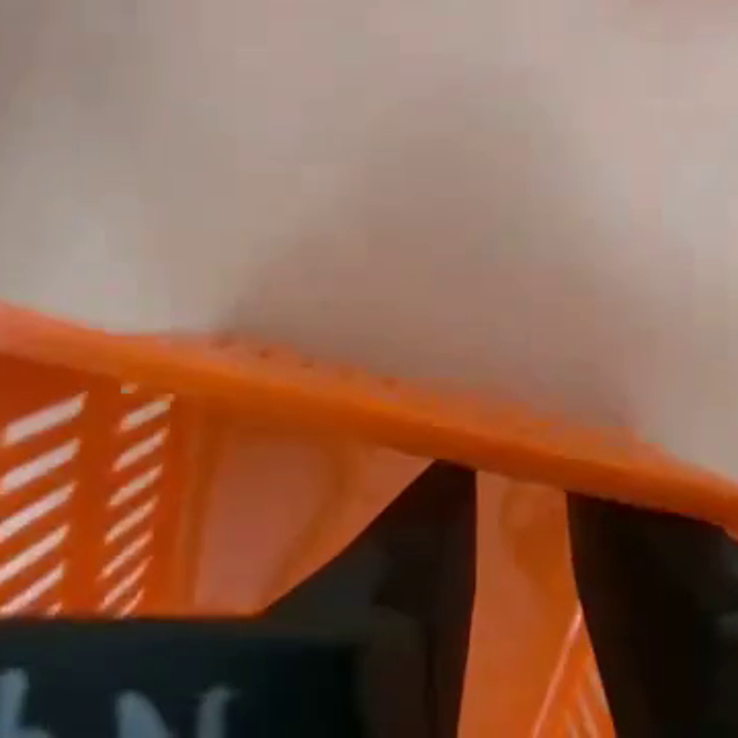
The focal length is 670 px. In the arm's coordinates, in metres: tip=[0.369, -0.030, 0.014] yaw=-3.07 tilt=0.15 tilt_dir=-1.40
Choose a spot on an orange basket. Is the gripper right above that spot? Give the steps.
Orange basket: at (111, 460)
Spot straight below the gripper: (520, 441)
Offset right in the picture ≈ -0.071 m
Offset up in the picture ≈ 0.001 m
Picture right, in the arm's axes = (cos(yaw), sin(yaw)) = (cos(-3.07), sin(-3.07)) = (-0.997, -0.072)
Picture up, in the arm's axes = (-sin(yaw), cos(yaw)) = (0.072, -0.997)
Move = offset right * picture right + offset up * picture up = -0.071 * (-0.997, -0.072) + 0.001 * (0.072, -0.997) = (0.071, 0.004) m
Target = tip + move = (0.369, -0.030) + (0.071, 0.004) = (0.440, -0.026) m
Distance to move = sqrt(0.071^2 + 0.004^2) = 0.071 m
Lined up (within 0.02 m)? 0.071 >= 0.02, so no
